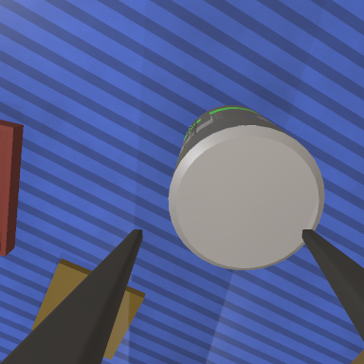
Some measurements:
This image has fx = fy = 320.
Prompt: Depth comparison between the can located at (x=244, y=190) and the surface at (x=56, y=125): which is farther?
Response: That would be the surface at (x=56, y=125).

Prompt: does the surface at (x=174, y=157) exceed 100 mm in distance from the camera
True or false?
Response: true

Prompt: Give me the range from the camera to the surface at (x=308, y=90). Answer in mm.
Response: The camera is 233 mm from the surface at (x=308, y=90).

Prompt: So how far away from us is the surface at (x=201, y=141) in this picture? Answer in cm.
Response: The depth is 14.3 cm.

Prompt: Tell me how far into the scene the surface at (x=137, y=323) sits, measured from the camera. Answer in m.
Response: It's roughly 0.310 m from the lens.

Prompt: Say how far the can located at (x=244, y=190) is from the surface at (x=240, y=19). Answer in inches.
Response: About 5.5 in.

